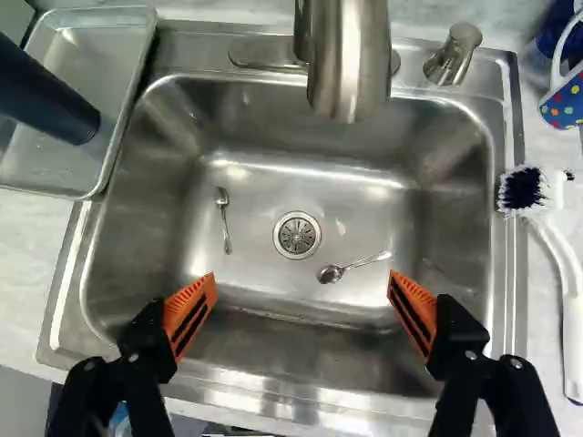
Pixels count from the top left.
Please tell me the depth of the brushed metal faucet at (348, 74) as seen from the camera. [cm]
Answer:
11.9 centimeters
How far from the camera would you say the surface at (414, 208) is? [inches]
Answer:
18.5 inches
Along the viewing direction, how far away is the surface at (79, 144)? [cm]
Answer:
32.1 centimeters
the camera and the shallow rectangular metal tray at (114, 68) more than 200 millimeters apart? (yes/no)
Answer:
Yes
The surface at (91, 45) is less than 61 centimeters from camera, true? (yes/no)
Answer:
Yes
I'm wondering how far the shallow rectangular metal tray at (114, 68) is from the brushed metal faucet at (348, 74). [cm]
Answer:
43.4 centimeters
